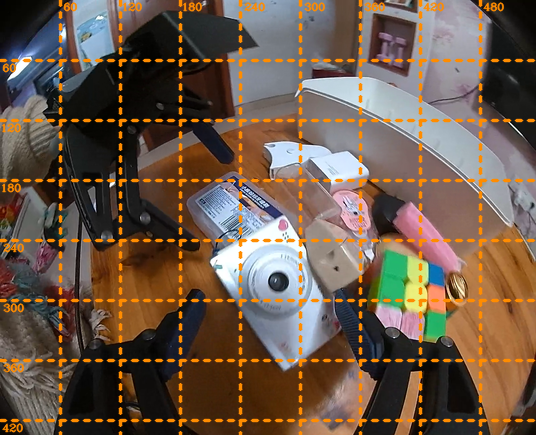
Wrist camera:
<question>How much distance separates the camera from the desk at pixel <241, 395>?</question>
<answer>11 centimeters.</answer>
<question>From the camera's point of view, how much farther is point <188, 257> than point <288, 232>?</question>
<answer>5 centimeters.</answer>
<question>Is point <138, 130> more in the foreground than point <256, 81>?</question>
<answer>Yes.</answer>
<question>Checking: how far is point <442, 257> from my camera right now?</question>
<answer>13 centimeters.</answer>
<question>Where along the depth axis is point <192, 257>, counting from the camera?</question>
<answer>18 centimeters.</answer>
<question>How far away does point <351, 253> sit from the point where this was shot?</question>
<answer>11 centimeters.</answer>
